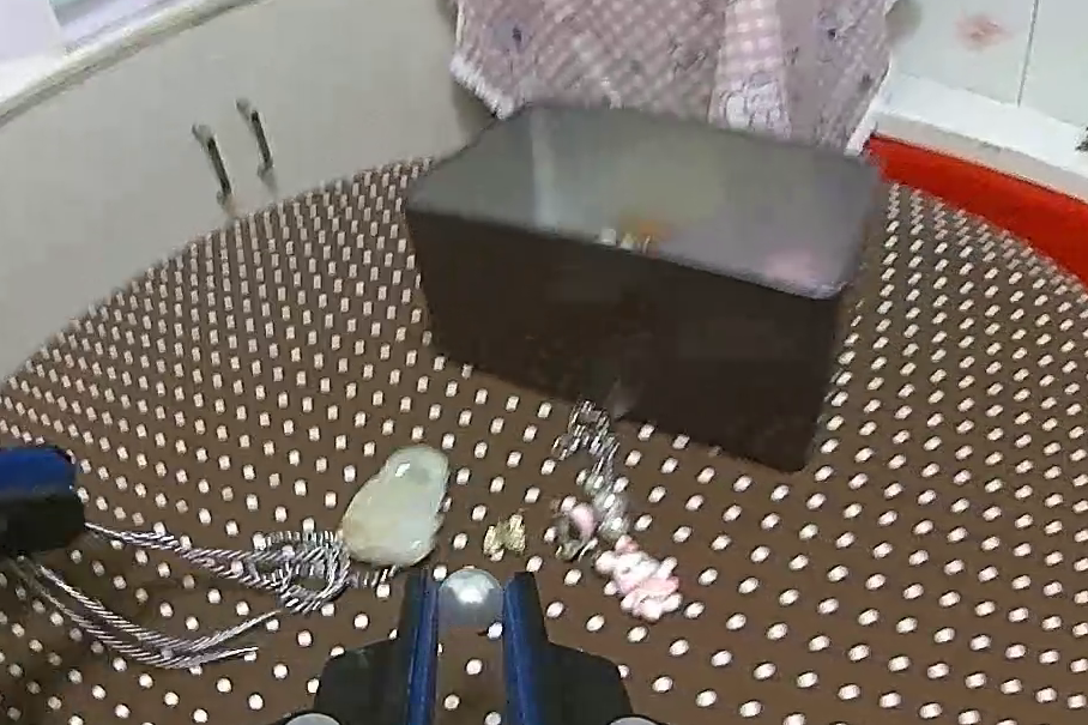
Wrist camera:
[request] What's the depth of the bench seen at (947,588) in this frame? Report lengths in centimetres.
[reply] approximately 17.3 centimetres
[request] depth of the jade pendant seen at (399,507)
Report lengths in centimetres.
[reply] approximately 22.0 centimetres
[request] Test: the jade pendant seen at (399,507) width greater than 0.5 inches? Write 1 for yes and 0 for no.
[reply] 1
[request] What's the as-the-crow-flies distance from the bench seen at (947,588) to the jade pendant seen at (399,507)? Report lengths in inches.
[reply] approximately 6.5 inches
